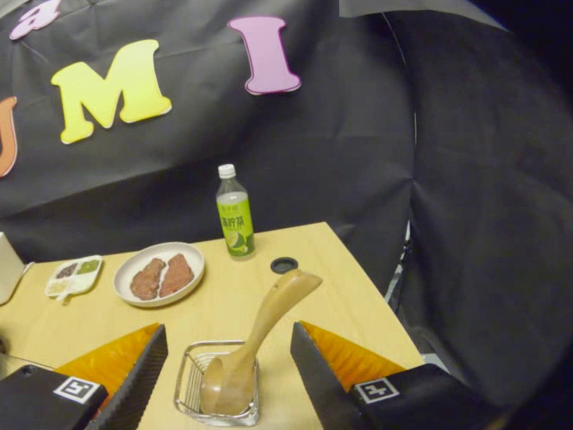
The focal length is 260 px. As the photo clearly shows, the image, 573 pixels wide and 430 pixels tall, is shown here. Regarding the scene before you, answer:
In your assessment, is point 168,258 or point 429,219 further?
point 429,219

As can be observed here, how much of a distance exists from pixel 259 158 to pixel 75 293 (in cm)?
63.8

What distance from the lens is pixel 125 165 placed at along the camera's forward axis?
1.953 feet

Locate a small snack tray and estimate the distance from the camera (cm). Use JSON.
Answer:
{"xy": [74, 276], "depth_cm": 43.3}

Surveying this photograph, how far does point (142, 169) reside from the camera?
615 millimetres

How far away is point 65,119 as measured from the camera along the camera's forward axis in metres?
0.473

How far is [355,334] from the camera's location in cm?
31.3

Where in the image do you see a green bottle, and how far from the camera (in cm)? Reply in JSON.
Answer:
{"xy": [235, 213], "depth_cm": 46.1}

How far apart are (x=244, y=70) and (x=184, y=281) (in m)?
0.635

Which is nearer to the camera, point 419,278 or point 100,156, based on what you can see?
point 100,156

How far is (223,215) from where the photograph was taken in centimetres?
46.8

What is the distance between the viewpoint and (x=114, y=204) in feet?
2.031

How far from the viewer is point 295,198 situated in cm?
78.8

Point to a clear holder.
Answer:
(218, 391)

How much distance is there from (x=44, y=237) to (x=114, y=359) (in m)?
0.859

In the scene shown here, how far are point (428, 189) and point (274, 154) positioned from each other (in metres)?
0.508

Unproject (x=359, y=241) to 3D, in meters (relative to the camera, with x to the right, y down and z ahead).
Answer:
(0.266, 0.103, 0.880)

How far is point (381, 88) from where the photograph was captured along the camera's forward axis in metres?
0.674

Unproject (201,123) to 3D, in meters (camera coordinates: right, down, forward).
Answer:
(-0.220, -0.290, 0.620)

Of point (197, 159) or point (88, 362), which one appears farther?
point (197, 159)

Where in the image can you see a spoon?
[273,308]
